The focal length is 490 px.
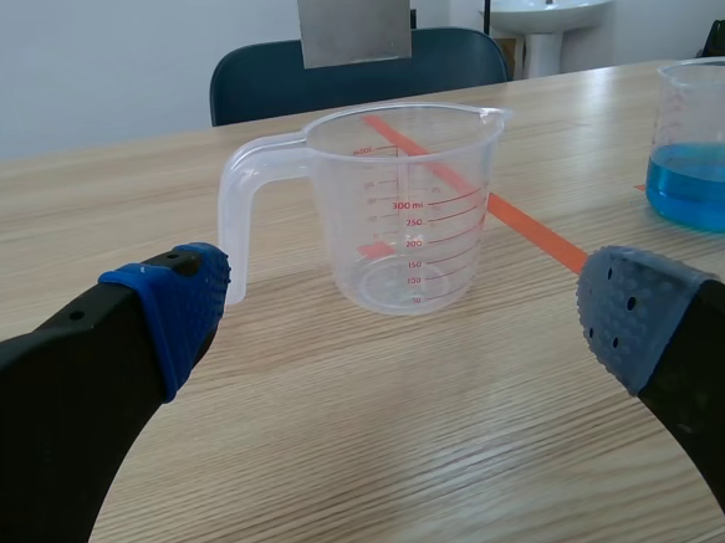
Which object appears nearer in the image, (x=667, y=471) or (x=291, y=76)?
(x=667, y=471)

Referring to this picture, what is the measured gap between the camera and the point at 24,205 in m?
0.421

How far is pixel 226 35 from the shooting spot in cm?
112.1

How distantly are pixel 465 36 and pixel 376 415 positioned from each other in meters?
0.688

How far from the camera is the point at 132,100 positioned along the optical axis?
102.8 cm

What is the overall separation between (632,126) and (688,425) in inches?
19.34

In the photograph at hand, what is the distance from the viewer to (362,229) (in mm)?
214

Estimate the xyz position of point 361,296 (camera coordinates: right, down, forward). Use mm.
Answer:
(-1, 12, 245)

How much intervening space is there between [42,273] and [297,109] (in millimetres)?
464

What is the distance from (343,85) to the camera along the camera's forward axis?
70.4 centimetres

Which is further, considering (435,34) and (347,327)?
(435,34)

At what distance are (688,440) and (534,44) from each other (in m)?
2.448

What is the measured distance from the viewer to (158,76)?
3.437ft

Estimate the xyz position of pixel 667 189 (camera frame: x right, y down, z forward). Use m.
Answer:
(0.189, -0.051, 0.303)

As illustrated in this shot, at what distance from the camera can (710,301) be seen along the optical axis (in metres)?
0.077

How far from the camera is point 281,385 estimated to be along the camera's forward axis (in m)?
0.208

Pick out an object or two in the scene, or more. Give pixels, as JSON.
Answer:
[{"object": "grey flat metal plate", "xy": [351, 15]}]

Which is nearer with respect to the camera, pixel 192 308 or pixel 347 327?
pixel 192 308
